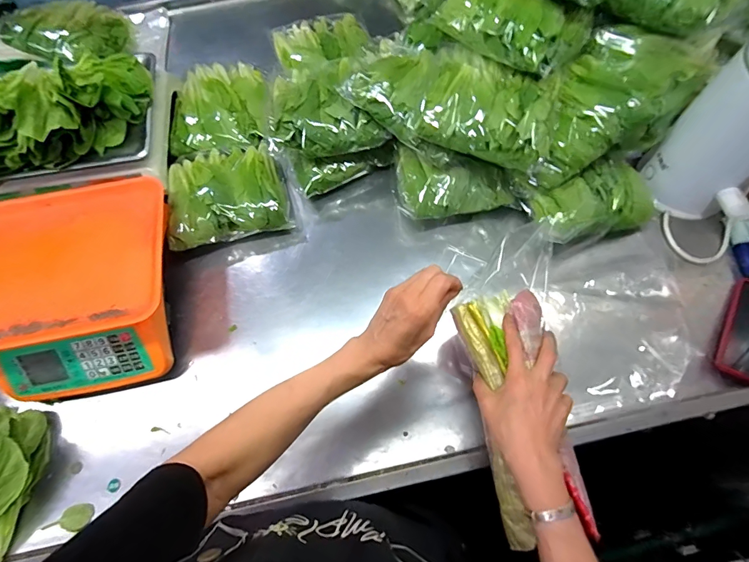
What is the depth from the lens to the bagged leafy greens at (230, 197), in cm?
67.7
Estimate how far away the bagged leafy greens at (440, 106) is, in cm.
59.6
